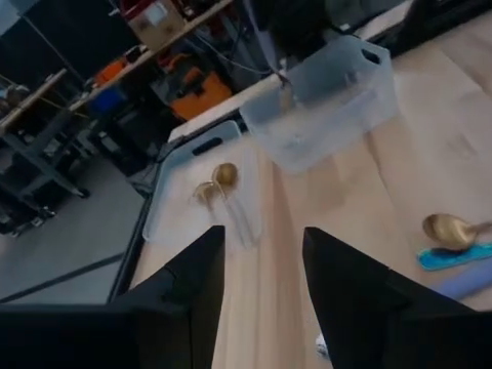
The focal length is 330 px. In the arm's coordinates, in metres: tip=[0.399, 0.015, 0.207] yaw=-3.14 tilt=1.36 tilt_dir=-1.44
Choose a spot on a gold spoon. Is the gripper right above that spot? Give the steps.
Gold spoon: pixel (448, 230)
Where the gripper would land: below the picture
Offset right in the picture ≈ 0.084 m
Offset up in the picture ≈ 0.135 m
Picture right, in the arm's axes = (cos(yaw), sin(yaw)) = (cos(-3.14), sin(-3.14)) = (-1.000, -0.002)
Picture up, in the arm's axes = (-sin(yaw), cos(yaw)) = (0.002, -1.000)
Move = offset right · picture right + offset up · picture up = 0.084 · (-1.000, -0.002) + 0.135 · (0.002, -1.000) = (-0.084, -0.135) m
New position = tip + move = (0.399, 0.015) + (-0.084, -0.135) = (0.315, -0.120) m
Length of the move = √((-0.084)² + (-0.135)²) = 0.159 m
Lined up (within 0.02 m)? 0.159 ≥ 0.02, so no
